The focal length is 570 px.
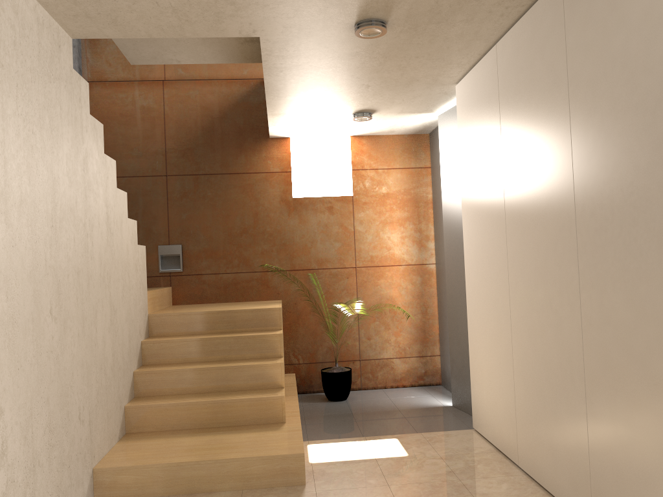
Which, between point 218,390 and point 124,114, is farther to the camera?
point 124,114

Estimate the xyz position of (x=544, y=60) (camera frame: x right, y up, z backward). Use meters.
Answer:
(1.03, 0.91, -2.79)

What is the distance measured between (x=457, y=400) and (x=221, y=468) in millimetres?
2331

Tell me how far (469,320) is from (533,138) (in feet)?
5.14

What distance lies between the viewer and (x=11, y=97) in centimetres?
234

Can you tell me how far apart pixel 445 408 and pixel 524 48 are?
3008 millimetres

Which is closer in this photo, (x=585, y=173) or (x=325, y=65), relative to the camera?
(x=585, y=173)

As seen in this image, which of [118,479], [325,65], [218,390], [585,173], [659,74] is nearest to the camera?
[659,74]

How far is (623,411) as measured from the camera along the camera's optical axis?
7.41 ft

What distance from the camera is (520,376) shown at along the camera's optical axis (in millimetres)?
3240

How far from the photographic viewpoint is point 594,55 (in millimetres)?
2357

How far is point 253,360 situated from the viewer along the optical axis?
4.26m

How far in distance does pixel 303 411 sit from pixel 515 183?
2.78 metres

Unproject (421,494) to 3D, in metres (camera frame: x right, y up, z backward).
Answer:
(0.47, -1.29, -3.02)

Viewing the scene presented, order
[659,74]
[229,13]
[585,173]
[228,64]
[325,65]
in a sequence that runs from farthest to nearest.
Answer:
1. [228,64]
2. [325,65]
3. [229,13]
4. [585,173]
5. [659,74]

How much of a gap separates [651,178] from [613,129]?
0.30 m

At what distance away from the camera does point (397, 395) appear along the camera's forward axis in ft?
17.6

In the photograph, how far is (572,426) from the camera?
2.67 meters

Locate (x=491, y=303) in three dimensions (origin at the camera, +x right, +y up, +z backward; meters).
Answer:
(1.02, -0.35, -3.64)

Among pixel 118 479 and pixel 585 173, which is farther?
pixel 118 479

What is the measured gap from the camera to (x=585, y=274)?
8.18 ft

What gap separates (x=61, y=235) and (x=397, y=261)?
3.53m

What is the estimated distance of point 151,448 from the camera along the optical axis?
343cm
